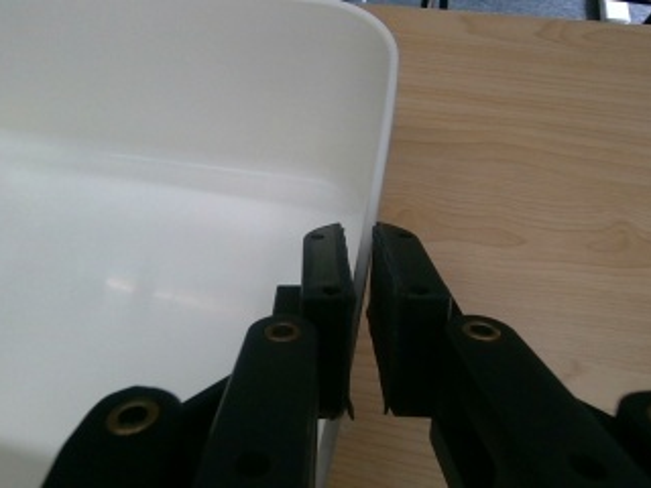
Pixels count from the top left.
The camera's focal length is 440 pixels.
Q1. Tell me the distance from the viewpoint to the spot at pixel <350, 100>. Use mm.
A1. Looks like 191 mm.

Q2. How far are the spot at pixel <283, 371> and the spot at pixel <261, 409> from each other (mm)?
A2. 8 mm or so.

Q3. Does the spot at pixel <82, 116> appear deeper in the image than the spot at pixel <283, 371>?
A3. yes

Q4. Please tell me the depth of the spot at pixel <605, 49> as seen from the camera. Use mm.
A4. It's 290 mm away.

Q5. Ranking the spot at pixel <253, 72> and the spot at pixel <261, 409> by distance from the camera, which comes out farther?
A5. The spot at pixel <253, 72>.

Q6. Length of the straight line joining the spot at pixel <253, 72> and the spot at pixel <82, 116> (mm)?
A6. Roughly 110 mm.

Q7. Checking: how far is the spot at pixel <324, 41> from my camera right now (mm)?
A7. 177 mm or so.

